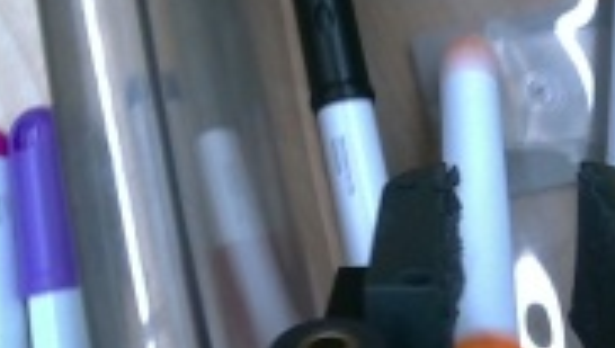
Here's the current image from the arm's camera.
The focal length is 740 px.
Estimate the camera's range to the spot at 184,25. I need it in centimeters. 21.4 centimeters.
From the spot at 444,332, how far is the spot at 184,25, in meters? Looks like 0.159 meters.
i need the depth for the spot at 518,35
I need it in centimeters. Depth: 20.7 centimeters.
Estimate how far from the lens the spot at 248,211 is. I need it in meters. Maybe 0.200 meters.
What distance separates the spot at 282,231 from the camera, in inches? Estimated at 7.9 inches.
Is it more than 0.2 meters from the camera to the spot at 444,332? No
